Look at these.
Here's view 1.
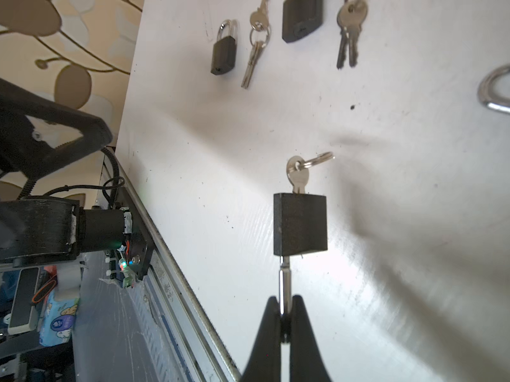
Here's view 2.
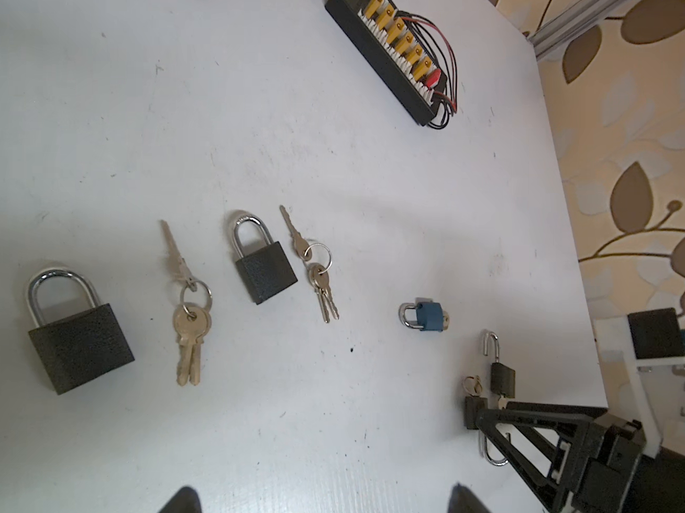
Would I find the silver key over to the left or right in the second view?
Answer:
Left
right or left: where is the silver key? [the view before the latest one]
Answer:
Right
